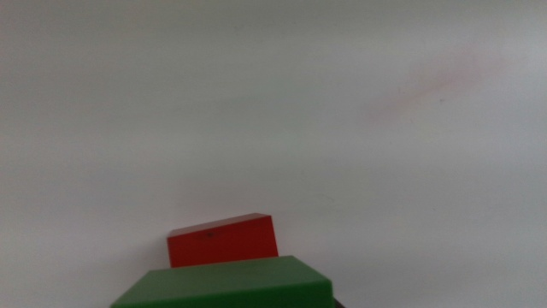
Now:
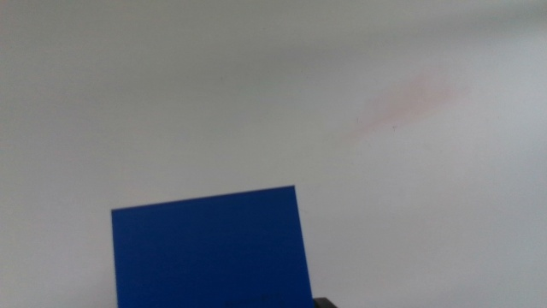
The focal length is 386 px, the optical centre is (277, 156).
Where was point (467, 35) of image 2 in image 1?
out of view
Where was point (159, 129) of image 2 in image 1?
[130, 105]
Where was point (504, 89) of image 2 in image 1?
out of view
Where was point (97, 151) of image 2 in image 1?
[47, 132]
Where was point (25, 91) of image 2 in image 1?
out of view
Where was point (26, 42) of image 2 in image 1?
out of view
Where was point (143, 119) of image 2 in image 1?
[108, 91]
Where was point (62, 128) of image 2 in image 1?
[1, 101]
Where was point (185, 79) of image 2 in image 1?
[164, 38]
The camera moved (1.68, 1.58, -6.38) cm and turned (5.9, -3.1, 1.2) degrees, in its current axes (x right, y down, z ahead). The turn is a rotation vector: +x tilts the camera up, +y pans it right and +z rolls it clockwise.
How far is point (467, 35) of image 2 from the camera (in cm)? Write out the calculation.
In image 1: out of view, so can't triangulate
Depth ≈ 28.6 cm
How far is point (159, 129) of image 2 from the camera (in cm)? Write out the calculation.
In image 1: (130, 105)
Lens distortion: small
Corrected for the turn = (130, 105) rotated by (-5.9, 3.1, -1.2) degrees = (154, 148)
Parallax in y = 148 - 129 = 19 px
Pixels from centre = 148 - 156 = -8 px
Depth = (focal length × move down - pixels from centre × move ahead) / parallax = (386 × 1.58 - (-8) × (-6.38)) / 19 = (609.88 - 51.04) / 19 = 558.84 / 19 = 29.4 cm
